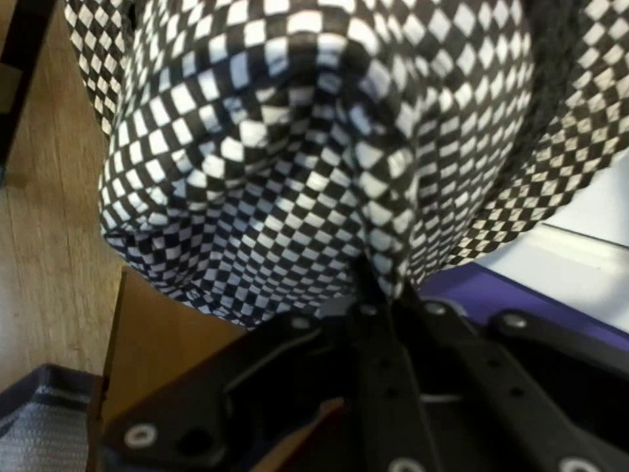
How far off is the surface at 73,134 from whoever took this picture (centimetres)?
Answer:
The camera is 131.8 cm from the surface at 73,134.
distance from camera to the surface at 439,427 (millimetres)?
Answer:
It's about 90 mm away.
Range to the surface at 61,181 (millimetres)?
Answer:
Estimated at 1339 mm.
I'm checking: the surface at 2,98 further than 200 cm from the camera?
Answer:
no
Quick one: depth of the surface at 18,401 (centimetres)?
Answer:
I'd say 144.4 cm.
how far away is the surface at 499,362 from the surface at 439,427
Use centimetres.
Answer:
Approximately 2.0 cm.
